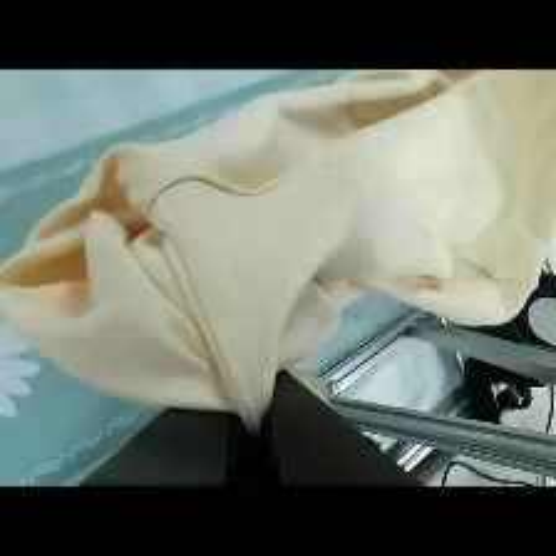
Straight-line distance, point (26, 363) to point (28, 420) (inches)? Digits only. 1.8
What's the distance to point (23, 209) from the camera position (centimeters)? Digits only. 51.4
